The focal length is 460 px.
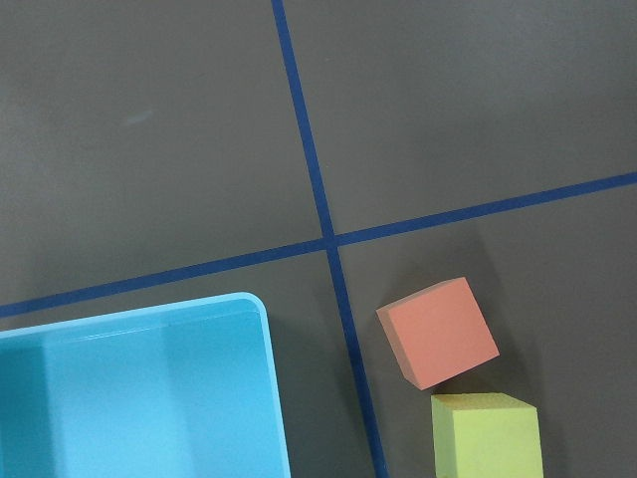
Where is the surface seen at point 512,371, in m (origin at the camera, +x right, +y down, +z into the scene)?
(0.163, 0.110, 0.388)

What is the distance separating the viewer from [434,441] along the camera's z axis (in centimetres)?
38.0

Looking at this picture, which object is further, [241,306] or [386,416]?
[386,416]

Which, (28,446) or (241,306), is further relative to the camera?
(28,446)

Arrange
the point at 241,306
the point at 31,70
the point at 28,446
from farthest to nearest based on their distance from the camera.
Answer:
the point at 31,70 > the point at 28,446 > the point at 241,306

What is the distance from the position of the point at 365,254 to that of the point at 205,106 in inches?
7.65

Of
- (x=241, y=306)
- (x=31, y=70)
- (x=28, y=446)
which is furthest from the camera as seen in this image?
(x=31, y=70)

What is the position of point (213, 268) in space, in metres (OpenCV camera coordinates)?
(-0.090, 0.023, 0.395)

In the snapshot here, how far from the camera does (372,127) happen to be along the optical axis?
41.4cm

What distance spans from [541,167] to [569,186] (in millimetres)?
30

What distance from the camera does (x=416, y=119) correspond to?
41.5cm

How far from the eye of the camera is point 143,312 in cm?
28.7

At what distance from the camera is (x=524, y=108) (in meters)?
0.419

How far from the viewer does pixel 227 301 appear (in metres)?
0.296

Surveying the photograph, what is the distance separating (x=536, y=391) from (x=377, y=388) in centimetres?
13.4

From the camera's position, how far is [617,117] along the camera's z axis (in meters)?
0.420

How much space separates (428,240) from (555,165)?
0.442 ft

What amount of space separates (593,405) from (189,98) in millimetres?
438

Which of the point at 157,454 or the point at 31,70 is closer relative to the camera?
the point at 157,454

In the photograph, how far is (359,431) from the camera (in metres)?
0.380

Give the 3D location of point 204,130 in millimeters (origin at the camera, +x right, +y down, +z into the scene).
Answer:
(-101, -98, 410)

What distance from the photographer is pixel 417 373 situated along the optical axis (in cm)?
33.1

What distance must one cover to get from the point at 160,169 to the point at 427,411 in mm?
307
